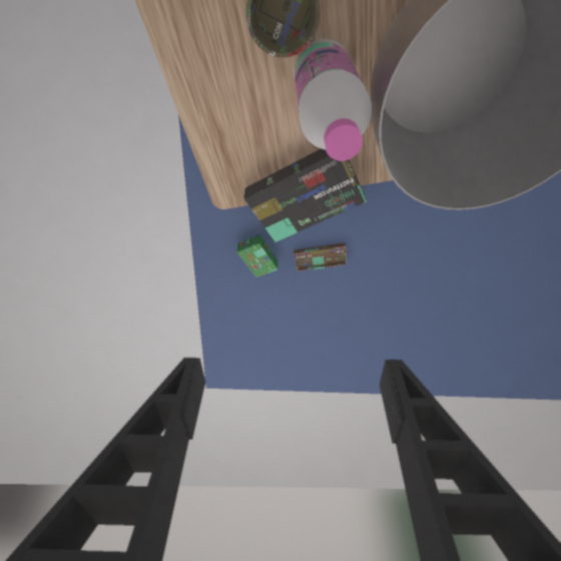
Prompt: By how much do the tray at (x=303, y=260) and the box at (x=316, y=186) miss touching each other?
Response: roughly 53 millimeters

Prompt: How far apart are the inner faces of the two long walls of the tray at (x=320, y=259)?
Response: roughly 38 millimeters

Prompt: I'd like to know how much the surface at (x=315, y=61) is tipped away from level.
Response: roughly 90 deg

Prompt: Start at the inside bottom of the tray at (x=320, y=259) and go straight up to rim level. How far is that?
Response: roughly 8 millimeters

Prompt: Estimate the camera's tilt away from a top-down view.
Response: roughly 46 deg

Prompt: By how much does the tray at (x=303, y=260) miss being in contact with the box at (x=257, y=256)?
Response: roughly 30 millimeters

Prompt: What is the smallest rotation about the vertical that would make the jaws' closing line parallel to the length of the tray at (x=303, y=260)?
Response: roughly 9 deg

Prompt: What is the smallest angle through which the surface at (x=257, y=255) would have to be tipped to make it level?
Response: roughly 0 deg

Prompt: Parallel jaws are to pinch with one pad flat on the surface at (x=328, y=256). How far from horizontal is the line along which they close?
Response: roughly 90 deg

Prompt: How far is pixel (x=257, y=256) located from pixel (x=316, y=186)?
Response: roughly 160 millimeters

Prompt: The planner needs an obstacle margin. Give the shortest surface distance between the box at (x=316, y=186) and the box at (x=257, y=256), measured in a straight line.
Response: roughly 27 millimeters

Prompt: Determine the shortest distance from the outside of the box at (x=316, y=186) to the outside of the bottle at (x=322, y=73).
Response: roughly 52 millimeters

